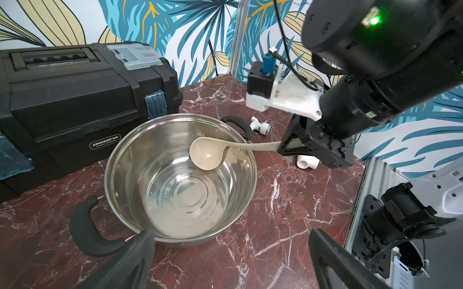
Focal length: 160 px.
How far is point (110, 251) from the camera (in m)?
0.19
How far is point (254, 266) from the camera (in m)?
0.31
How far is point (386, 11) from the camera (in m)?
0.09
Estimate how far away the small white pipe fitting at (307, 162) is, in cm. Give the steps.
Physical span ≈ 6.4 cm
Opposite edges: (296, 161), (318, 163)
Span in pixels = sqrt((318 - 296)^2 + (163 - 161)^2) = 22 px
Depth = focal length * physical span / span in pixels = 160 * 6.4 / 22 = 46.5 cm
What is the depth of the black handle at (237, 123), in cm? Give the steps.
Physical span ≈ 7.8 cm
Opposite edges: (227, 115), (251, 135)
Span in pixels = sqrt((251 - 227)^2 + (135 - 115)^2) = 31 px
Depth = focal length * physical span / span in pixels = 160 * 7.8 / 31 = 40.3 cm
